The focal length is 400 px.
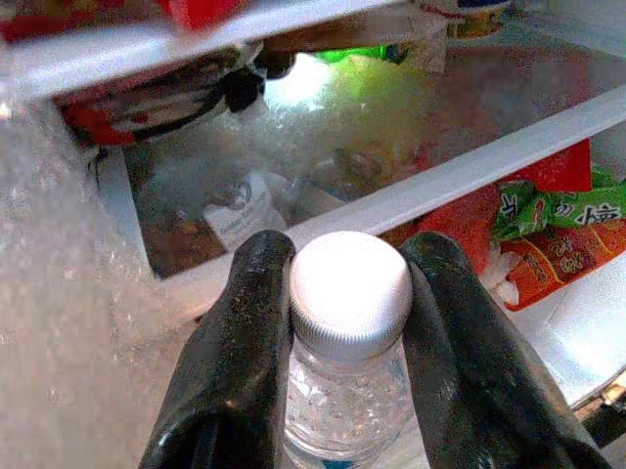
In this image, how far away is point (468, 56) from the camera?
0.487 meters

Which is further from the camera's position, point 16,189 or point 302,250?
point 16,189

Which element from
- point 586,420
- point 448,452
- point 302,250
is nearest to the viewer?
point 448,452

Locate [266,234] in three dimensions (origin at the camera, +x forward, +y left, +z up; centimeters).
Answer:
(9.7, 1.2, 0.0)

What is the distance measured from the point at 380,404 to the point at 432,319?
0.051 metres

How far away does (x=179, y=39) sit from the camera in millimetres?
139

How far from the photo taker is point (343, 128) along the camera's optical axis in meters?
0.450

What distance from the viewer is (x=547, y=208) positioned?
44.0cm

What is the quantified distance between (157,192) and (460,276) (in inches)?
13.47

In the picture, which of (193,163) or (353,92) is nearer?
(193,163)

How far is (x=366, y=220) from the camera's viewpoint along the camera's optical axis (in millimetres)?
297

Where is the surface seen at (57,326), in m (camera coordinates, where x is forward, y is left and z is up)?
(0.159, 0.104, -0.038)

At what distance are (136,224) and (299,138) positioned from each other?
20.0 centimetres

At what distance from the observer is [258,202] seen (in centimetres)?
36.8

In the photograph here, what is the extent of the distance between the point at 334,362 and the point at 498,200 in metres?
0.405

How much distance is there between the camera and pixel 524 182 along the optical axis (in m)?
0.422

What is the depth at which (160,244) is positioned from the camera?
1.094ft
